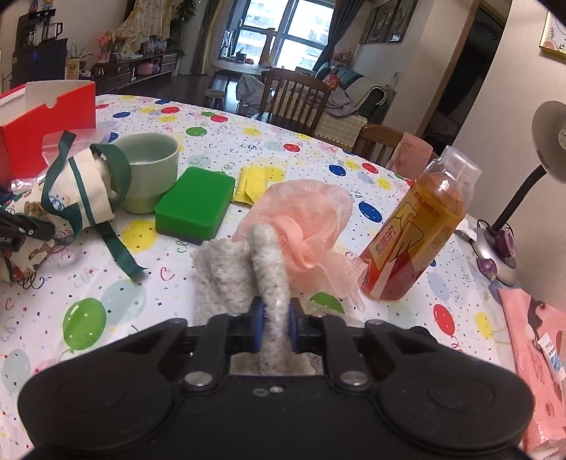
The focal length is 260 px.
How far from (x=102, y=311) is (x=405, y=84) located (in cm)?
217.0

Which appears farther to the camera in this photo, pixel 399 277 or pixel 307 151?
pixel 307 151

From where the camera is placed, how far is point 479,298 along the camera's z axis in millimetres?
341

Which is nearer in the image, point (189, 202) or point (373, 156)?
point (189, 202)

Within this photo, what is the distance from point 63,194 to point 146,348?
0.645 feet

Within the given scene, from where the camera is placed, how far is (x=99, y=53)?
1918 millimetres

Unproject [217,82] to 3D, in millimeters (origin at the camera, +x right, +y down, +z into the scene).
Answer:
(-886, -2333, 3308)

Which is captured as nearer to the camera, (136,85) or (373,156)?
(373,156)

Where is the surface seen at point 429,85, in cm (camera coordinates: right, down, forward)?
(116.9, -119.3, 151.3)

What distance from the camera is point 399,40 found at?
1651mm

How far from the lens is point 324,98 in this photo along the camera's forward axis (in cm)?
155.9

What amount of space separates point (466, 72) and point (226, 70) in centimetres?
392.1

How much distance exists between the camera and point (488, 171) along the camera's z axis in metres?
0.689

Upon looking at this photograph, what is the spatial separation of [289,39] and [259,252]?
16.964ft

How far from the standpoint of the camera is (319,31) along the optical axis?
11.722 feet

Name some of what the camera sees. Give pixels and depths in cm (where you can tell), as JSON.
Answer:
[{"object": "pink mesh bath pouf", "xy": [304, 219]}, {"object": "green sponge", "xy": [195, 205], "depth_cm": 27.3}, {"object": "bag", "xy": [81, 191], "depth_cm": 18.7}, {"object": "desk lamp", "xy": [495, 244], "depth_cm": 43.6}, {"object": "pink packet", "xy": [538, 354]}, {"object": "grey fleece cloth", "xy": [230, 269], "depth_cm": 16.4}]

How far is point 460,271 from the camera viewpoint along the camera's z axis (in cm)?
38.1

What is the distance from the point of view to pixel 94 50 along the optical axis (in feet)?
5.947
